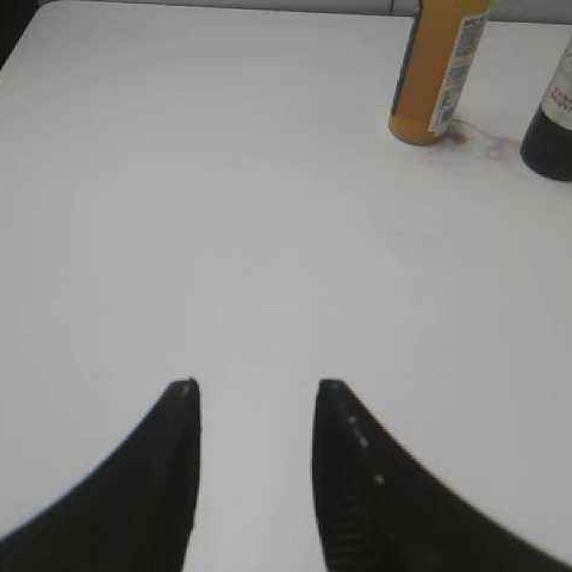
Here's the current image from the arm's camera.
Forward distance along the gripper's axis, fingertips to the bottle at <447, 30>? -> around 35.7 cm
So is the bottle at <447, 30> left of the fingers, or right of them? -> right
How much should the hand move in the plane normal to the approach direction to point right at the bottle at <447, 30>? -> right 14.1 cm, then up 8.5 cm
